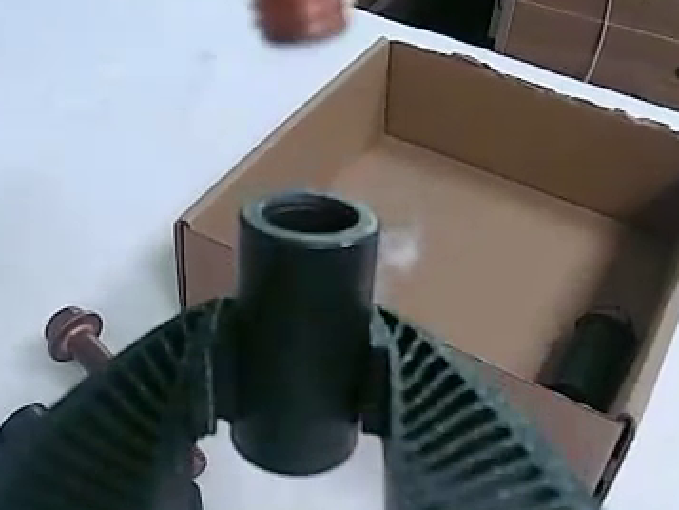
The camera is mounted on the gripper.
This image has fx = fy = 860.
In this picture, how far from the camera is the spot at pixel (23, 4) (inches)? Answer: 18.8 in
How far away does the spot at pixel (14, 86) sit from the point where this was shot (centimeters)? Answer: 42.0 cm
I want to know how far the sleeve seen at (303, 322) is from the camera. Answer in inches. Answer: 4.7 in
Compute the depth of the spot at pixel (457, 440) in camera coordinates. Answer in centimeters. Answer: 10.1 cm
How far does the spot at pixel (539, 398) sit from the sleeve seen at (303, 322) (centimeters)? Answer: 14.2 cm
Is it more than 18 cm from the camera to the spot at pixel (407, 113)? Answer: yes
